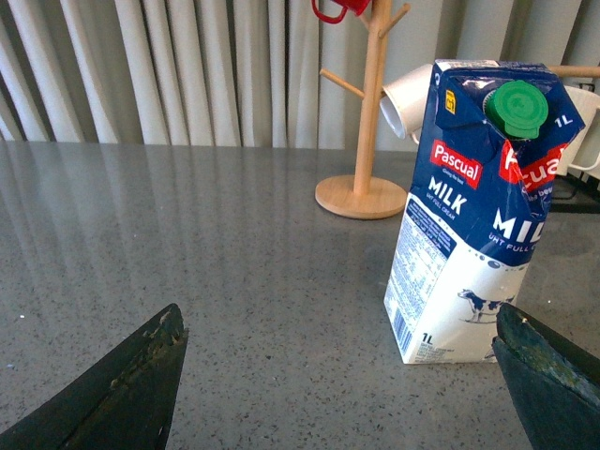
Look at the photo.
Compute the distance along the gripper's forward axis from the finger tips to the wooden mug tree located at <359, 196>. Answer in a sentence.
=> The approach-axis offset between the TCP and the wooden mug tree located at <359, 196> is 15.2 inches.
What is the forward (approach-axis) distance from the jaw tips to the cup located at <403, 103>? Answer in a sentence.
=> The fingertips would draw level with the cup located at <403, 103> after a forward move of 14.6 inches.
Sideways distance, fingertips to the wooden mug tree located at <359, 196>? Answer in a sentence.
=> To line the gripper up with the wooden mug tree located at <359, 196>, it needs to move 2.9 inches to the right.
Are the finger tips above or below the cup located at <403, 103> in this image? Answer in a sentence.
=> The finger tips appear below the cup located at <403, 103> in the image.
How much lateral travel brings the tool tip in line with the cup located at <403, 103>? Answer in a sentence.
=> The off-center distance of the cup located at <403, 103> from the gripper centerline is 4.4 inches to the right.
